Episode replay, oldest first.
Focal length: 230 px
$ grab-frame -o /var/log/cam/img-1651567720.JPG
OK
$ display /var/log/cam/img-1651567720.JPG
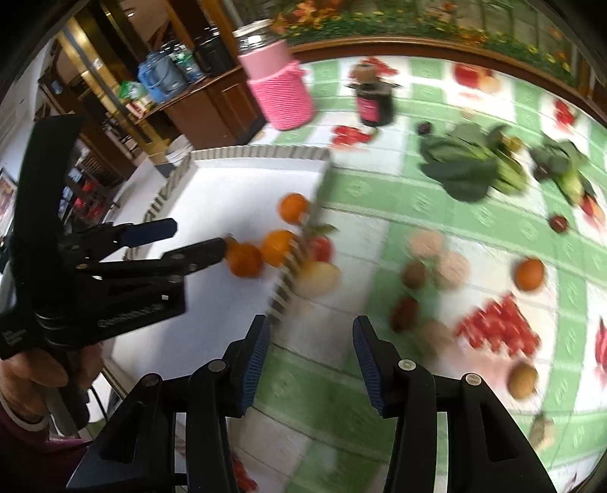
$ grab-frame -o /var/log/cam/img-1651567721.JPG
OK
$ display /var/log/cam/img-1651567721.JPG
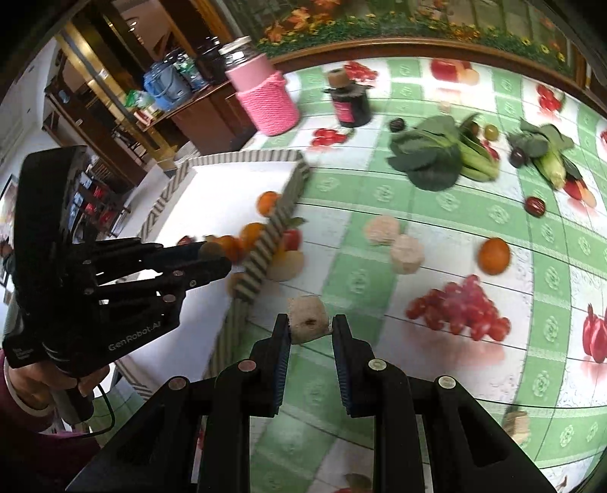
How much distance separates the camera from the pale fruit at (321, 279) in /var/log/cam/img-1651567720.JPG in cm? The z-distance from the camera to the pale fruit at (321, 279) in /var/log/cam/img-1651567720.JPG is 20.3 cm.
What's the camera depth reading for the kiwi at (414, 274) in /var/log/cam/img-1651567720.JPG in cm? The picture puts the kiwi at (414, 274) in /var/log/cam/img-1651567720.JPG at a depth of 16.5 cm.
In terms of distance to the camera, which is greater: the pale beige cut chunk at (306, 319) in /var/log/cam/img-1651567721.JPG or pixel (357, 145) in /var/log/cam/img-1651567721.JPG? From the camera's viewpoint, the farther of the pale beige cut chunk at (306, 319) in /var/log/cam/img-1651567721.JPG and pixel (357, 145) in /var/log/cam/img-1651567721.JPG is pixel (357, 145) in /var/log/cam/img-1651567721.JPG.
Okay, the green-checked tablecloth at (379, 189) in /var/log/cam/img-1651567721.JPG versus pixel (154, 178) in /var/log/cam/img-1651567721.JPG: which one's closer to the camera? In the comparison between the green-checked tablecloth at (379, 189) in /var/log/cam/img-1651567721.JPG and pixel (154, 178) in /var/log/cam/img-1651567721.JPG, the closer to the camera is the green-checked tablecloth at (379, 189) in /var/log/cam/img-1651567721.JPG.
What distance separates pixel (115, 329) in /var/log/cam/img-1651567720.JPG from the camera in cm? The estimated depth of pixel (115, 329) in /var/log/cam/img-1651567720.JPG from the camera is 7.4 cm.
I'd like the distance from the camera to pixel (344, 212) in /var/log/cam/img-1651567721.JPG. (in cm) From the lens, pixel (344, 212) in /var/log/cam/img-1651567721.JPG is about 23.7 cm away.
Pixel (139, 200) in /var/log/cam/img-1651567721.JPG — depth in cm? Relative to the camera, pixel (139, 200) in /var/log/cam/img-1651567721.JPG sits at a depth of 234.4 cm.
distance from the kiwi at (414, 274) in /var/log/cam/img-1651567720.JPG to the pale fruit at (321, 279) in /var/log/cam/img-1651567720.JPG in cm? Straight-line distance, the kiwi at (414, 274) in /var/log/cam/img-1651567720.JPG to the pale fruit at (321, 279) in /var/log/cam/img-1651567720.JPG: 7.9 cm.
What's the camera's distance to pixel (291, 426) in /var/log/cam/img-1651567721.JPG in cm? The distance between the lens and pixel (291, 426) in /var/log/cam/img-1651567721.JPG is 15.8 cm.
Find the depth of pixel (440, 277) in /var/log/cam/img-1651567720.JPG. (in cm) From where the picture was taken, pixel (440, 277) in /var/log/cam/img-1651567720.JPG is about 15.8 cm away.
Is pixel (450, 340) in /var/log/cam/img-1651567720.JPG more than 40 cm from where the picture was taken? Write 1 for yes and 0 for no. 0
